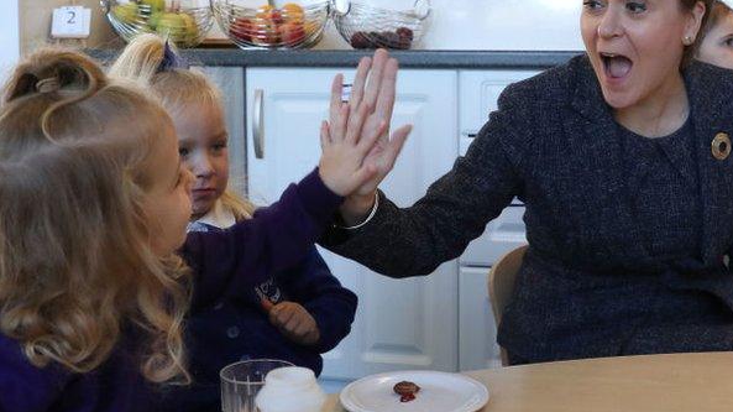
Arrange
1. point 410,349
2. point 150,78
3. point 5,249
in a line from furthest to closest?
1. point 410,349
2. point 150,78
3. point 5,249

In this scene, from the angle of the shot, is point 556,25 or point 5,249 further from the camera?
point 556,25

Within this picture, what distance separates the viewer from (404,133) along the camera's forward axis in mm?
1216

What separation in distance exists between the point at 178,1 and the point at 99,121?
215cm

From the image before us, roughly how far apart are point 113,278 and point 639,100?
95 centimetres

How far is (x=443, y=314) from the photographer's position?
2.67 m

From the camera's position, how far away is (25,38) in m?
2.76

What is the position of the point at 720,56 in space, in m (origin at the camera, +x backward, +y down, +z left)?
(-2.04, -0.28, -0.67)

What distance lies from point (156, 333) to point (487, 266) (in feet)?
5.56

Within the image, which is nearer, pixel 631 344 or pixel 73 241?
pixel 73 241

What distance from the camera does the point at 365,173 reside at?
1.21m

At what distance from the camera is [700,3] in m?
1.63

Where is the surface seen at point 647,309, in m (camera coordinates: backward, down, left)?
(-1.57, 0.15, -0.41)

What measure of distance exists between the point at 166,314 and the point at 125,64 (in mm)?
588

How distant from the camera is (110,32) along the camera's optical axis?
304 cm

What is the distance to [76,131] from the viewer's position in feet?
3.06

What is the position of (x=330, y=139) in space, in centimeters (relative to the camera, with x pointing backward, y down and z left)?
(-122, -7, 4)

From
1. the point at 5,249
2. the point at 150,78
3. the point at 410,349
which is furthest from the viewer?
the point at 410,349

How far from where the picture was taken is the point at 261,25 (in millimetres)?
2821

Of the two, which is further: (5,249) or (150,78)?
(150,78)

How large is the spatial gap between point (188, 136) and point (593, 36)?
1.99ft

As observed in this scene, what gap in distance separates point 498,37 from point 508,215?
2.09 ft

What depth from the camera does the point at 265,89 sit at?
8.98 ft
